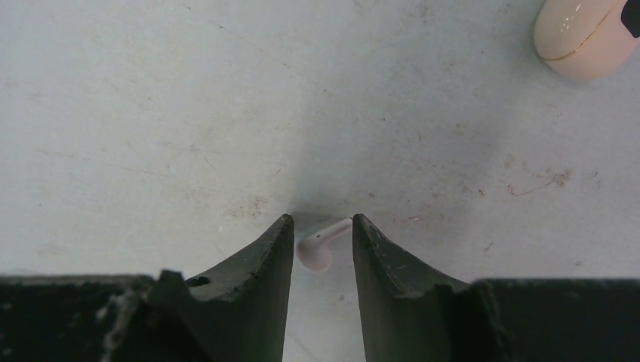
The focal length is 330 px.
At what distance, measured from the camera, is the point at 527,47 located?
0.15 metres

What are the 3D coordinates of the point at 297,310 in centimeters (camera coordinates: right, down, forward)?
(-1.3, 6.8, 17.2)

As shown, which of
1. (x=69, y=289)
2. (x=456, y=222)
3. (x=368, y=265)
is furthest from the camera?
(x=456, y=222)

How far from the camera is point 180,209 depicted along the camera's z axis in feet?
0.45

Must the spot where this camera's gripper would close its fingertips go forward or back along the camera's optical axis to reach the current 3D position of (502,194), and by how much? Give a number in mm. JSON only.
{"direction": "forward", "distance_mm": 27}

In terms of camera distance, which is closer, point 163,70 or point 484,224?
point 163,70

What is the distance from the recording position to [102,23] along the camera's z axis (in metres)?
0.11

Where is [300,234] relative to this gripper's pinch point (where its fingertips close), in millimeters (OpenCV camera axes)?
(-10, 7, 7)

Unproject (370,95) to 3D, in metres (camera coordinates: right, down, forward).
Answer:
(0.021, -0.037, 0.140)

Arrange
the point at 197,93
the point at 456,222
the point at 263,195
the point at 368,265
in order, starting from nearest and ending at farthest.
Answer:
the point at 368,265, the point at 197,93, the point at 263,195, the point at 456,222

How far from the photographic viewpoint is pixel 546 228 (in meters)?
0.19

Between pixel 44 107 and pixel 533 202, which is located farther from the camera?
pixel 533 202

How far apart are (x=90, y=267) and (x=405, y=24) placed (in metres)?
0.17

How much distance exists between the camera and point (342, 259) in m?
0.17

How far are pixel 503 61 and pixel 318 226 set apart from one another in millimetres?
116

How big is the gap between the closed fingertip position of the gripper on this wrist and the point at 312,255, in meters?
0.02

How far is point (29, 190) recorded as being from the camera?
0.12 metres

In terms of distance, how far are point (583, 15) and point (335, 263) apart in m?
0.15

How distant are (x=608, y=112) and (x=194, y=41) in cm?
20.9

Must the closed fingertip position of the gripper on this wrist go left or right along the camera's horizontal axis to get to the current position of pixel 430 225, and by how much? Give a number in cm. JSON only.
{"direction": "right", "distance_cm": 5.8}

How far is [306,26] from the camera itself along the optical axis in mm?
125

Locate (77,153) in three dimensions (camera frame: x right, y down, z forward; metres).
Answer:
(-0.093, -0.011, 0.122)

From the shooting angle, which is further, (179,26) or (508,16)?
(508,16)

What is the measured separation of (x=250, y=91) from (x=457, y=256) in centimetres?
14.3

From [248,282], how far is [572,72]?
6.30 inches

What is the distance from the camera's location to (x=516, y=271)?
20.0 cm

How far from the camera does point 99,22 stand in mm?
110
